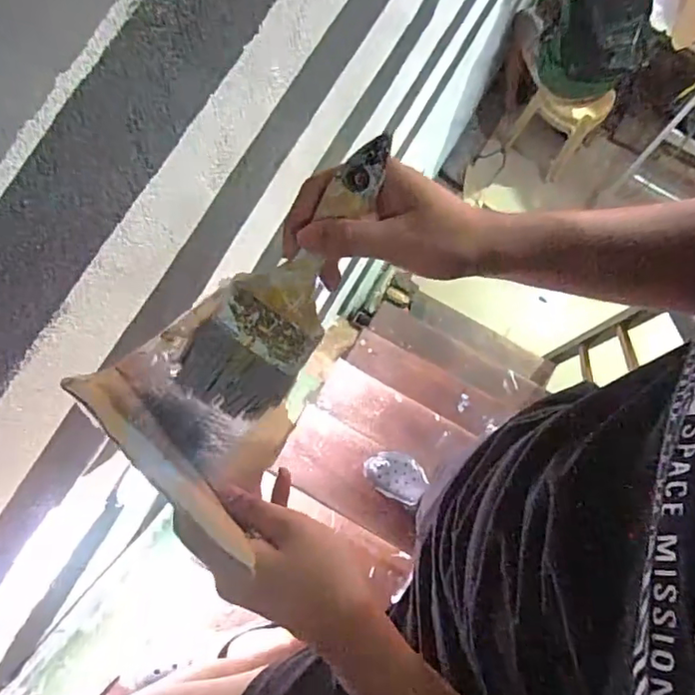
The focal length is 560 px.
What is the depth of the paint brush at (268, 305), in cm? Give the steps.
Edge pixels: (384, 131), (216, 411)
Real span across the line of sight ≈ 22.0 cm
Span in pixels = sqrt((384 - 216)^2 + (411 - 131)^2) = 327 px
Distance = focal length * real span / span in pixels = 560 * 22.0 / 327 = 37.7 cm
